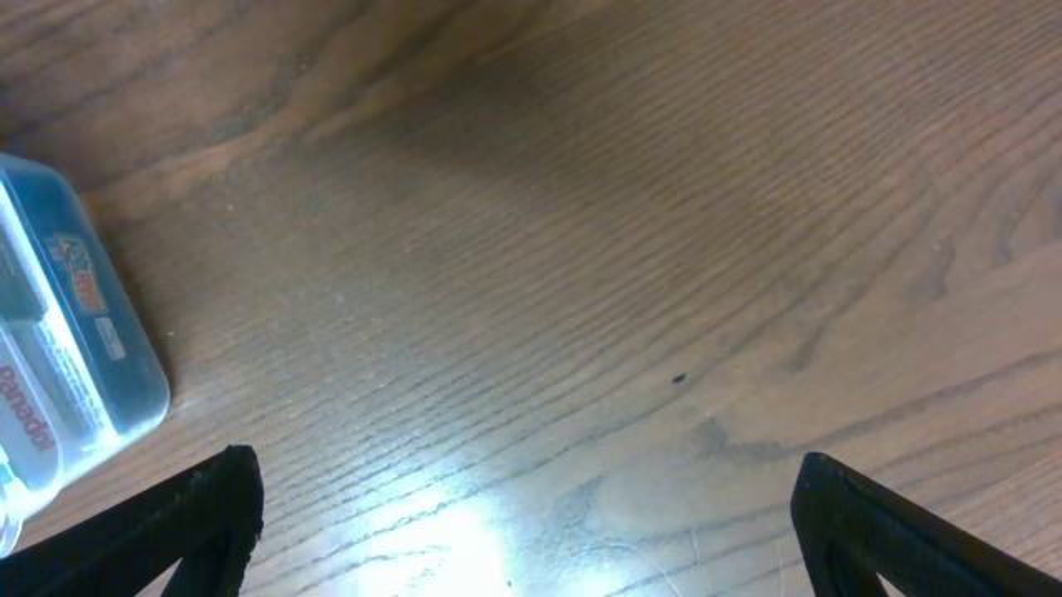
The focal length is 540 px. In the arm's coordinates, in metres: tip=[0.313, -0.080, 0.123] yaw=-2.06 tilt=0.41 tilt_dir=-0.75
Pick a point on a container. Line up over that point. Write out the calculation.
Container: pixel (83, 378)
Spot straight below the gripper: (493, 368)
Error right in the image ≈ -0.142 m
Error up in the image ≈ 0.004 m
Image right, in the arm's axes = (cos(yaw), sin(yaw)) = (cos(-2.06), sin(-2.06)) = (-0.470, -0.883)
Image up, in the arm's axes = (-sin(yaw), cos(yaw)) = (0.883, -0.470)
Move = error right * image right + error up * image up = -0.142 * (-0.470, -0.883) + 0.004 * (0.883, -0.470) = (0.070, 0.124) m
Goal = tip + move = (0.313, -0.080) + (0.070, 0.124) = (0.383, 0.044) m
Distance to move = sqrt(0.070^2 + 0.124^2) = 0.142 m
Lined up before moving (within 0.02 m)? 0.142 >= 0.02, so no
